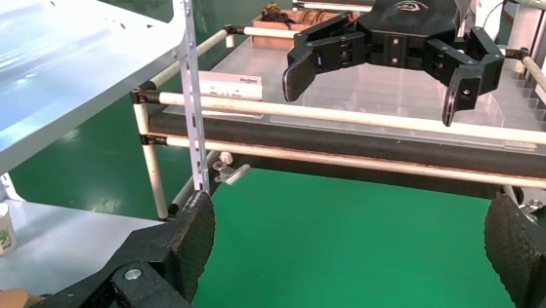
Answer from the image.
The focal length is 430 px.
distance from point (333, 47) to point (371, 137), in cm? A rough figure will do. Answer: 73cm
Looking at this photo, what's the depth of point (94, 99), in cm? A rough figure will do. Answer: 49cm
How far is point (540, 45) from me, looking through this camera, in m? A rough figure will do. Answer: 1.62m
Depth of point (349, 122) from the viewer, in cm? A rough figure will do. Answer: 100cm
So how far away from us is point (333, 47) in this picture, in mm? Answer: 311mm
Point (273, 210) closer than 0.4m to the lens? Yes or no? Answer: no
